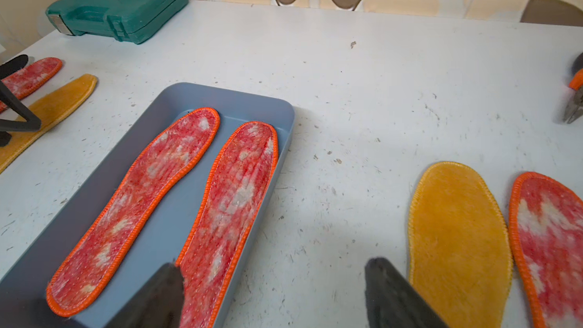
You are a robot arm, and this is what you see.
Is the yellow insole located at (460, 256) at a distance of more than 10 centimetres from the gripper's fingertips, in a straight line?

Yes

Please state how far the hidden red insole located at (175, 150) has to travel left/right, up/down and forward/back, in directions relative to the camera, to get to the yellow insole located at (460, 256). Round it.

Right: 28 centimetres, down: 8 centimetres, back: 11 centimetres

